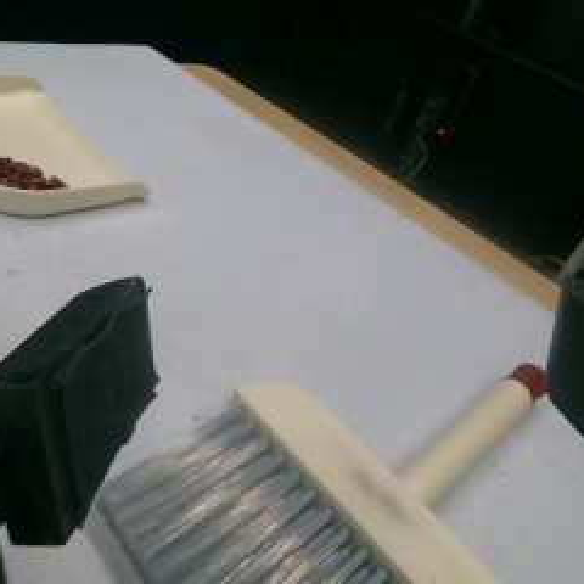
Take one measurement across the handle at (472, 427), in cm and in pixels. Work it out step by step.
Physical size ~ 2.0 cm
Edge pixels: (462, 416), (490, 446)
Size in pixels = sqrt((490 - 462)**2 + (446 - 416)**2) = 41 px
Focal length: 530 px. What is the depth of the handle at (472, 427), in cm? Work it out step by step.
Depth = focal length * physical size / size in pixels = 530 * 2.0 / 41 = 25.9 cm
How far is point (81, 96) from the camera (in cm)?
47.3
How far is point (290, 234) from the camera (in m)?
0.393
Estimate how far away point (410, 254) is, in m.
0.424
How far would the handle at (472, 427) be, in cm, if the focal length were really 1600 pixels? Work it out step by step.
Depth = focal length * physical size / size in pixels = 1600 * 2.0 / 41 = 78.0 cm
